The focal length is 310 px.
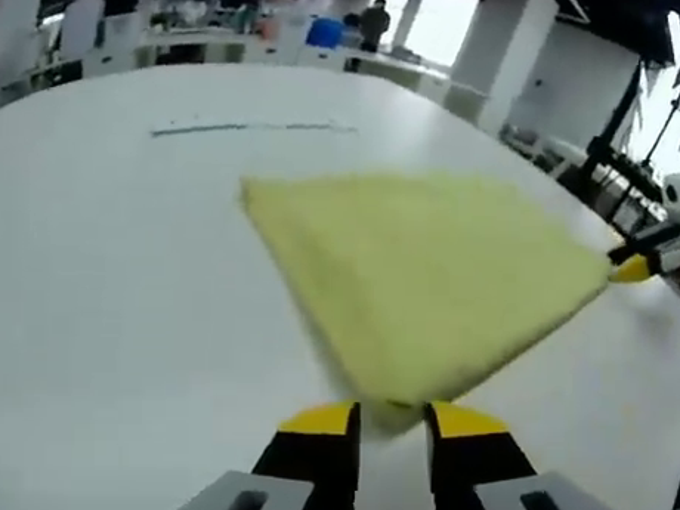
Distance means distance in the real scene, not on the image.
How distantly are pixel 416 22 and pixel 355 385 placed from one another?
19.536 ft

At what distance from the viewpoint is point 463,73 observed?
11.132 feet

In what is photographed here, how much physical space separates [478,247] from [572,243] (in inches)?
7.66

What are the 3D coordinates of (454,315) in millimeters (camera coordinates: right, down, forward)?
(73, 39, 188)

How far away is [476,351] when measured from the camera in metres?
0.169

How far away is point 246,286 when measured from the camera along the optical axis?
0.174m

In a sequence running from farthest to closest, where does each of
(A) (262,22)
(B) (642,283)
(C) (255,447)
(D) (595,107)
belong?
(D) (595,107) > (A) (262,22) > (B) (642,283) > (C) (255,447)

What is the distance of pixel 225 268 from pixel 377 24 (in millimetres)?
4107

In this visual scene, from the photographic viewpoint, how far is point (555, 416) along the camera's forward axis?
5.45 inches

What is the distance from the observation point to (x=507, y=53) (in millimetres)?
2786

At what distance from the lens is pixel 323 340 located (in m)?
0.158

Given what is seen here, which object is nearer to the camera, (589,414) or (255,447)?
(255,447)

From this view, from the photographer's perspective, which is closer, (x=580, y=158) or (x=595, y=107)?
(x=580, y=158)

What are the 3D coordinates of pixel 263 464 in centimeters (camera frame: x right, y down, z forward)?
(-2.3, 5.6, 7.0)

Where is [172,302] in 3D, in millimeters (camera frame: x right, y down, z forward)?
(-93, 24, 153)

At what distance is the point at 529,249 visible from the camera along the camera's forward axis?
27.8cm

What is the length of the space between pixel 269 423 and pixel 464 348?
0.119 meters

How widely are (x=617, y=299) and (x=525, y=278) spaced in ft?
0.536

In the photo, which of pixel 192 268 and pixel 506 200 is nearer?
pixel 192 268

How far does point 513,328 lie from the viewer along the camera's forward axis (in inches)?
7.46

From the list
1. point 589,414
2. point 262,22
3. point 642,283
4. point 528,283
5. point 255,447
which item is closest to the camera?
point 255,447

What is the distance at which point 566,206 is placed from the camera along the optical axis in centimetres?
44.4

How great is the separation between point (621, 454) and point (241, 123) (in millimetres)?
502
